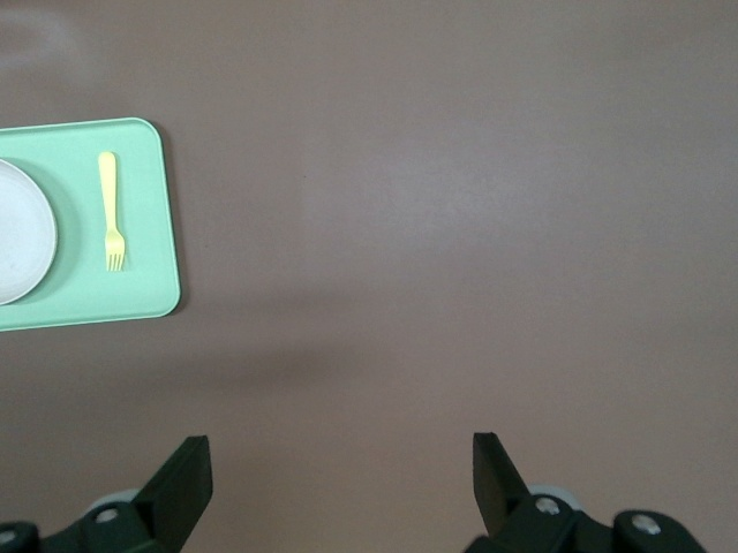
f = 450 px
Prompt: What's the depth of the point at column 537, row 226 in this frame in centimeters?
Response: roughly 60.0 centimetres

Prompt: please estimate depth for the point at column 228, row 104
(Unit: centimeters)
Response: roughly 58.5 centimetres

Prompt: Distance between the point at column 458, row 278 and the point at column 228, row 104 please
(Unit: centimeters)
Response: roughly 38.3 centimetres

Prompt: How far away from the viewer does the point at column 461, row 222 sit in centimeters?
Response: roughly 59.9 centimetres

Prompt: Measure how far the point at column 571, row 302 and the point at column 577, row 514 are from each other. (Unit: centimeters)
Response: roughly 55.6 centimetres

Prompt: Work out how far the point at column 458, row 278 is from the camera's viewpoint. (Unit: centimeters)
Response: roughly 60.6 centimetres

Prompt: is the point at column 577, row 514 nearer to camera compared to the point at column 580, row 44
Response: yes

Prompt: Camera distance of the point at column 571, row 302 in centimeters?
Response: roughly 60.9 centimetres

